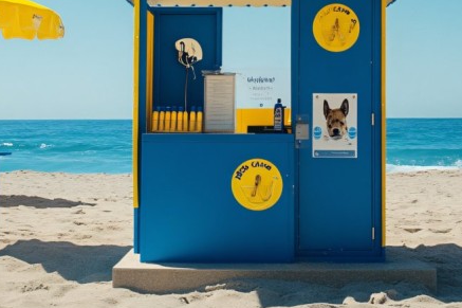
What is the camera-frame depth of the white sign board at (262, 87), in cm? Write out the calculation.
Opposite edges: (236, 87), (290, 88)
True size parallel to the image plane: about 38.7 cm
Size in pixels = sqrt((290 - 236)^2 + (88 - 87)^2) = 54 px
Focal length: about 690 px
Depth = focal length * true size / size in pixels = 690 * 38.7 / 54 = 494.5 cm
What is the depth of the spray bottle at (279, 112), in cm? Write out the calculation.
Opposite edges: (279, 98), (278, 131)
True size parallel to the image plane: about 22.9 cm
Size in pixels = sqrt((279 - 278)^2 + (131 - 98)^2) = 33 px
Depth = focal length * true size / size in pixels = 690 * 22.9 / 33 = 478.8 cm
